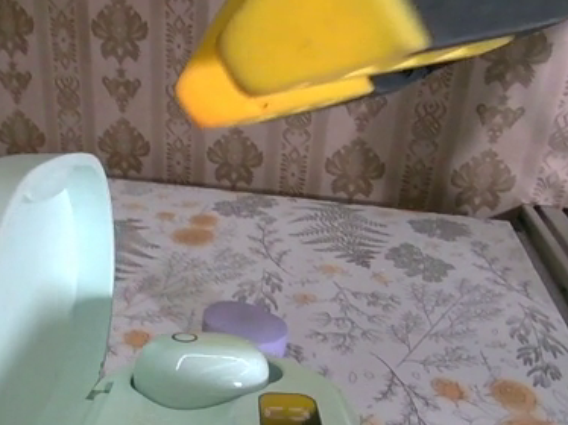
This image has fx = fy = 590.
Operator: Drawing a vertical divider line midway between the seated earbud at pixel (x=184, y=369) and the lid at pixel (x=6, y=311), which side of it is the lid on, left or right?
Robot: left
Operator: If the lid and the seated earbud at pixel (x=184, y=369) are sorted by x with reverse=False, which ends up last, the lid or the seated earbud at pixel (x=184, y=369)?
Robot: the seated earbud
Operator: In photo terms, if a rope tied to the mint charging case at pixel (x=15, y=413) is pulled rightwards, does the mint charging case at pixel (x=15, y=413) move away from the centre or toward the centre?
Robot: toward the centre
